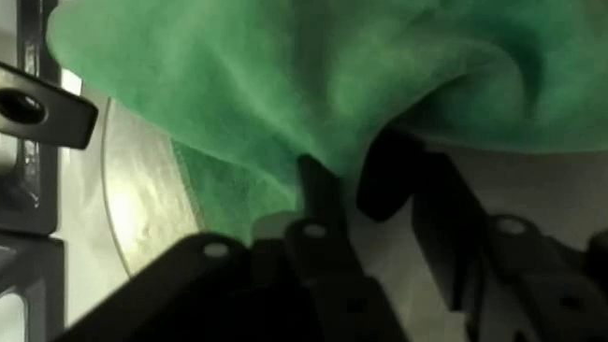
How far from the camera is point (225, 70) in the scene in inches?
6.27

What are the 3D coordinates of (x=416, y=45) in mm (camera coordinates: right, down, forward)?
(26, -29, 159)

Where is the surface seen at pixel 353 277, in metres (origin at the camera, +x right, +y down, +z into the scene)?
(0.007, 0.016, 0.108)

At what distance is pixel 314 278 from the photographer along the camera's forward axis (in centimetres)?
10.7

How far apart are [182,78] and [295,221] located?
0.167ft

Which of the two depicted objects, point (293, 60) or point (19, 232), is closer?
point (293, 60)

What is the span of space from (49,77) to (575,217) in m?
0.215

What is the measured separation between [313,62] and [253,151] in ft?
0.084

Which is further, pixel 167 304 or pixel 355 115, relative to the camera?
pixel 355 115

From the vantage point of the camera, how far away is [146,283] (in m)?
0.111

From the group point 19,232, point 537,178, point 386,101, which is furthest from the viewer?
point 19,232

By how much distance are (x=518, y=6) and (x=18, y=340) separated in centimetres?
29.2

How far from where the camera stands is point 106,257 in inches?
11.73

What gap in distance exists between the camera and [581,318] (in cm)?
9.9

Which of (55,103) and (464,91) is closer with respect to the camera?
(464,91)

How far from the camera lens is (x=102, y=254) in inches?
11.73

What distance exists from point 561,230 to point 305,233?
16.2 centimetres

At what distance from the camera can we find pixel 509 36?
0.166m

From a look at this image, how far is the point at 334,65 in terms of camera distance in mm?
158

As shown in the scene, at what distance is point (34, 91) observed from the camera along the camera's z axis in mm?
208

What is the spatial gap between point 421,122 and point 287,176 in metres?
0.036

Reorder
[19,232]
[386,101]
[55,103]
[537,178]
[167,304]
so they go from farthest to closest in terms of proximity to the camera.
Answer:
1. [19,232]
2. [537,178]
3. [55,103]
4. [386,101]
5. [167,304]

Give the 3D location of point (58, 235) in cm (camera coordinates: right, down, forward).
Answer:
(-10.9, 2.9, 30.1)
